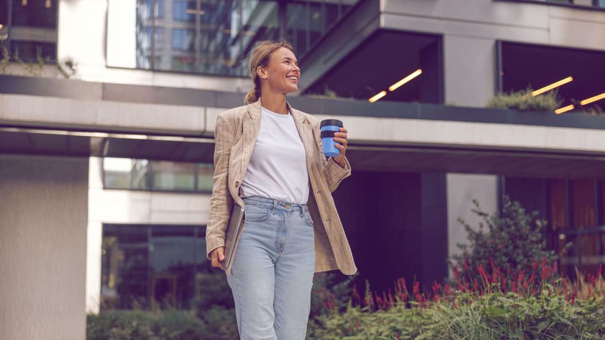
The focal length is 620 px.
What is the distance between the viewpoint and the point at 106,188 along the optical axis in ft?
58.6

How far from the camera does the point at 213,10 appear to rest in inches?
727

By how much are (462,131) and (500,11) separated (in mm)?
6850

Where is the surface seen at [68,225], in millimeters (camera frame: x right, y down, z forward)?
(-2698, 640, 7102)

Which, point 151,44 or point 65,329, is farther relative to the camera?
point 151,44

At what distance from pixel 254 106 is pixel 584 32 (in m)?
13.2

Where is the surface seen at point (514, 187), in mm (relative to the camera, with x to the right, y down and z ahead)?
(5240, 426, 15203)

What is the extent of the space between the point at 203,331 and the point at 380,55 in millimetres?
7826

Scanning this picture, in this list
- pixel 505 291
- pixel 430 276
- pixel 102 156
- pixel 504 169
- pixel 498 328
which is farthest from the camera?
pixel 430 276

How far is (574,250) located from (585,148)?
26.8ft

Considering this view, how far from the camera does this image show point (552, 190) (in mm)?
16188

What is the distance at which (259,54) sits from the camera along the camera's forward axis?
296cm

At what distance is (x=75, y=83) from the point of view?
23.0ft

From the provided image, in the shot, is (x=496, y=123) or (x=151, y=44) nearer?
(x=496, y=123)

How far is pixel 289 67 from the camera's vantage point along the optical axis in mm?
2898

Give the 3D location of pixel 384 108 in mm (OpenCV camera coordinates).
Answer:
(1101, -828, 8273)

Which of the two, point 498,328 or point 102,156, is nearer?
point 498,328

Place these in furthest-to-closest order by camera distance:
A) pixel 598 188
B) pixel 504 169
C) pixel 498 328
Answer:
pixel 598 188 > pixel 504 169 > pixel 498 328

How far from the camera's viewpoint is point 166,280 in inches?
703

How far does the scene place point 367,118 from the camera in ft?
24.6

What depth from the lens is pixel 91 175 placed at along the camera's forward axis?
17.5 meters

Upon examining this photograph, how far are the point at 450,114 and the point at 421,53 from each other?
5.22 metres

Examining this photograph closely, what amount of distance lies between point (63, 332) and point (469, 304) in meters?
4.49
